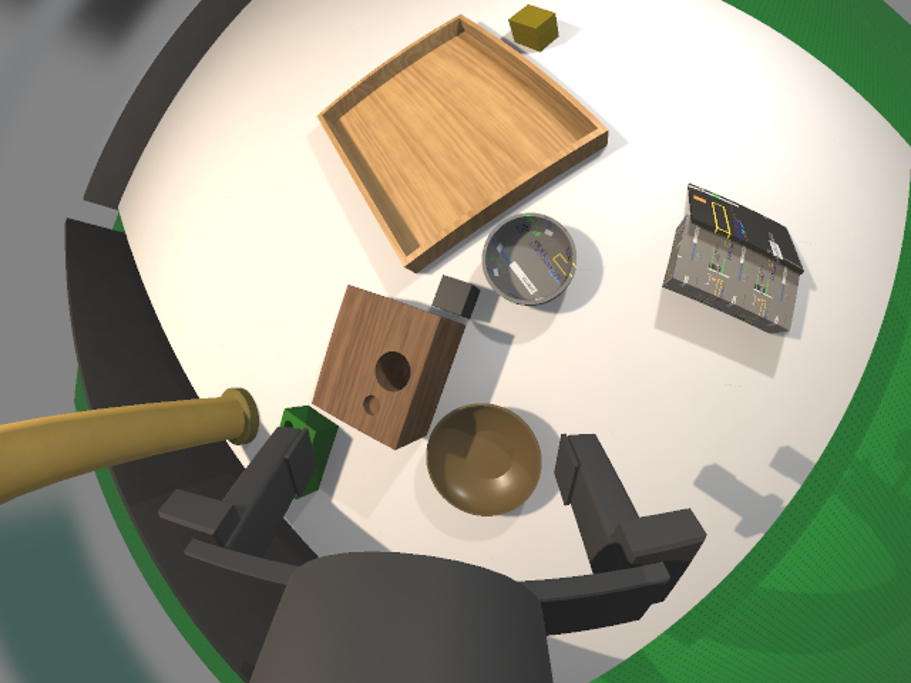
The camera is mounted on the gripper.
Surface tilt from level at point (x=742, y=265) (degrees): 0
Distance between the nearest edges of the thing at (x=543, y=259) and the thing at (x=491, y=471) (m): 0.099
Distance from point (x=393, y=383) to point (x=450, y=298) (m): 0.102
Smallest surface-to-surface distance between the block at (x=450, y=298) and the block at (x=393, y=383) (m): 0.007
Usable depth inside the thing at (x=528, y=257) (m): 0.028
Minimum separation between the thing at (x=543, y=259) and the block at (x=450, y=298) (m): 0.015
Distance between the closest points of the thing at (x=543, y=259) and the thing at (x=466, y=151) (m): 0.024
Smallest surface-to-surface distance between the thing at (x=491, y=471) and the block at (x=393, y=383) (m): 0.013
